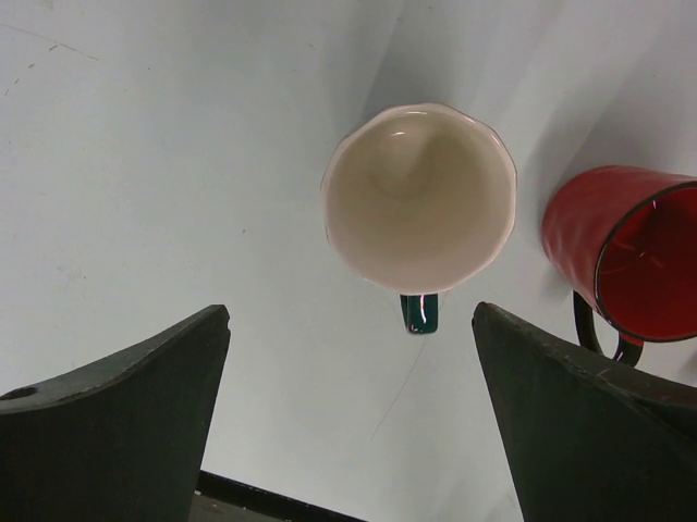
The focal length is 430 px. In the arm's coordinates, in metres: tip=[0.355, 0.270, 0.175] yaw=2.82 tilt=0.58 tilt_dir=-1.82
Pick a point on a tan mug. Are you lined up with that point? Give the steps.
Tan mug: at (419, 184)
Where the gripper would land: (355, 272)
Error right in the picture ≈ 0.038 m
Error up in the picture ≈ 0.026 m
Picture right, in the arm's axes = (cos(yaw), sin(yaw)) = (cos(2.82), sin(2.82)) = (-0.949, 0.316)
Picture up, in the arm's axes = (-sin(yaw), cos(yaw)) = (-0.316, -0.949)
Move = error right × picture right + error up × picture up = 0.038 × (-0.949, 0.316) + 0.026 × (-0.316, -0.949) = (-0.044, -0.013) m
New position = tip + move = (0.355, 0.270) + (-0.044, -0.013) = (0.311, 0.257) m
Length of the move = √((-0.044)² + (-0.013)²) = 0.046 m
Lined up (within 0.02 m)? 0.046 ≥ 0.02, so no
